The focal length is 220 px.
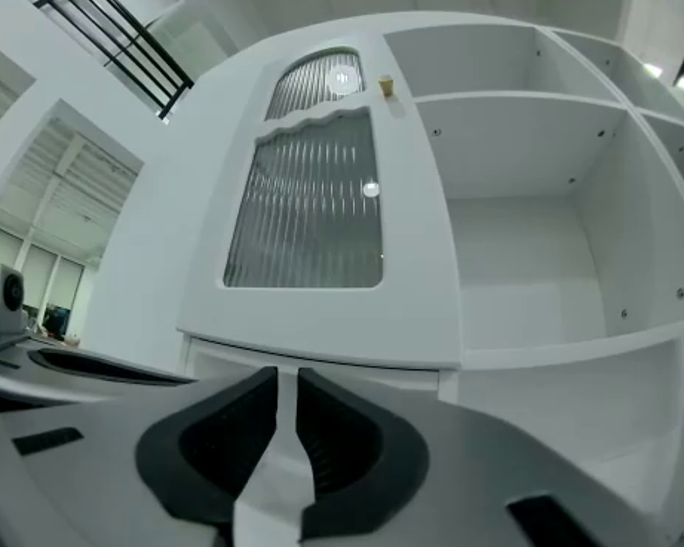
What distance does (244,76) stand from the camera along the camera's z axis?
3.617 ft

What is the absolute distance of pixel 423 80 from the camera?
1.496ft

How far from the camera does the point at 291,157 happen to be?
0.908 feet

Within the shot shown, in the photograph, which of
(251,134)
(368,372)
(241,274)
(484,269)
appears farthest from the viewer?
(484,269)

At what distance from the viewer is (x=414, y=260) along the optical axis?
0.184 m

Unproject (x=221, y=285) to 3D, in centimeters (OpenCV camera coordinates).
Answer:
(-13.5, 1.4, 23.0)

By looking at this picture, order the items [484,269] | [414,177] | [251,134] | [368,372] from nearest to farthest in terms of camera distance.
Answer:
[368,372] → [414,177] → [251,134] → [484,269]

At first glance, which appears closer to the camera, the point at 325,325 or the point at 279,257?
the point at 325,325

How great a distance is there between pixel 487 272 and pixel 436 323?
31.6 centimetres

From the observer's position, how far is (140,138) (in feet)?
3.497

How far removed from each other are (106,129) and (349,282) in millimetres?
1891

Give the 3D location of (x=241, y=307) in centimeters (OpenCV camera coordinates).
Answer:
(-10.1, 3.6, 21.1)

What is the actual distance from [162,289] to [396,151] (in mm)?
792

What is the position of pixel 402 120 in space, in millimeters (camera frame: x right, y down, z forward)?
(78, -176, 234)

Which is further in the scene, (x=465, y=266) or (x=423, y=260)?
(x=465, y=266)

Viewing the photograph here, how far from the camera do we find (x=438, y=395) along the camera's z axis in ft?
0.533

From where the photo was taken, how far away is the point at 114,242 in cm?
88.4

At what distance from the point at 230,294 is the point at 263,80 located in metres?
0.484

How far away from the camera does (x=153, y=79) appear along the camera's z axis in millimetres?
1194

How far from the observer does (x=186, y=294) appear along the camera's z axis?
0.766ft

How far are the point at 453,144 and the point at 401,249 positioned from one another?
264 mm

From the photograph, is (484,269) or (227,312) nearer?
(227,312)

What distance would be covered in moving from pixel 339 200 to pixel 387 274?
0.101 metres
